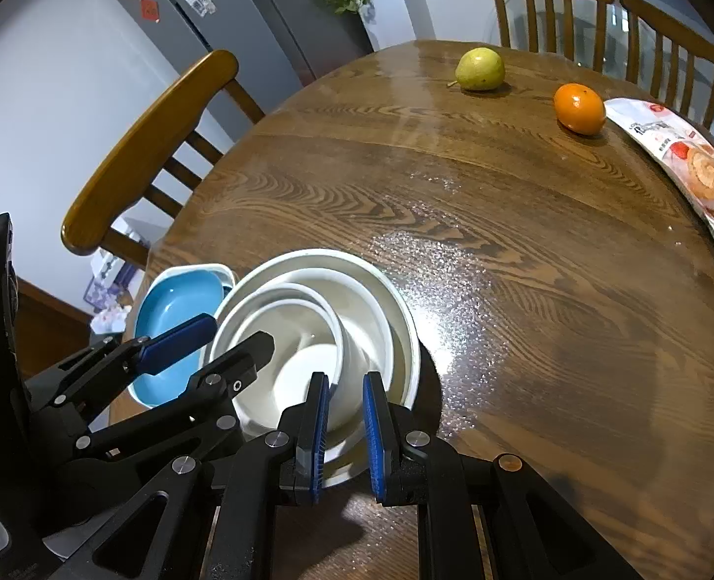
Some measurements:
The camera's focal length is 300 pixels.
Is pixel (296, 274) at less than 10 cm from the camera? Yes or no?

No

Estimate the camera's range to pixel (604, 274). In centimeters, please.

17.7 cm

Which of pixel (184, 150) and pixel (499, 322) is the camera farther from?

Pixel (184, 150)

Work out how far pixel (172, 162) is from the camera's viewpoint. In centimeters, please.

44.1 cm

